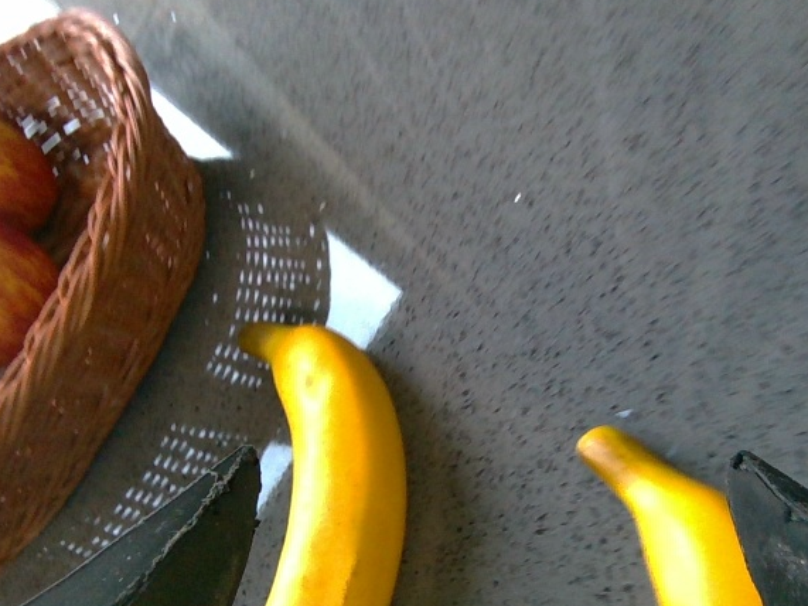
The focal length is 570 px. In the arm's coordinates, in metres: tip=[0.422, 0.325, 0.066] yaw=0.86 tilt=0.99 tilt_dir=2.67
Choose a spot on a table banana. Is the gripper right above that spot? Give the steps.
Table banana: at (331, 588)
Where the gripper would land: (574, 529)
Gap right in the image ≈ -0.074 m
Gap up in the image ≈ -0.019 m
Image right, in the arm's axes = (cos(yaw), sin(yaw)) = (cos(0.86), sin(0.86)) = (0.652, 0.758)
Image up, in the arm's axes = (-sin(yaw), cos(yaw)) = (-0.758, 0.652)
Move = gap right × image right + gap up × image up = -0.074 × (0.652, 0.758) + (-0.019) × (-0.758, 0.652) = (-0.034, -0.068) m
Goal = tip + move = (0.422, 0.325) + (-0.034, -0.068) = (0.388, 0.257) m
Distance to move = √((-0.034)² + (-0.068)²) = 0.076 m
Lined up (within 0.02 m)? 0.076 ≥ 0.02, so no
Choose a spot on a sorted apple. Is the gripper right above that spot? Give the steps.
Sorted apple: at (24, 268)
Where the gripper would land: (574, 529)
Gap right in the image ≈ -0.241 m
Gap up in the image ≈ 0.116 m
Image right, in the arm's axes = (cos(yaw), sin(yaw)) = (cos(0.86), sin(0.86)) = (0.652, 0.758)
Image up, in the arm's axes = (-sin(yaw), cos(yaw)) = (-0.758, 0.652)
Move = gap right × image right + gap up × image up = -0.241 × (0.652, 0.758) + 0.116 × (-0.758, 0.652) = (-0.245, -0.107) m
Goal = tip + move = (0.422, 0.325) + (-0.245, -0.107) = (0.177, 0.218) m
Distance to move = √((-0.245)² + (-0.107)²) = 0.267 m
Lined up (within 0.02 m)? 0.267 ≥ 0.02, so no
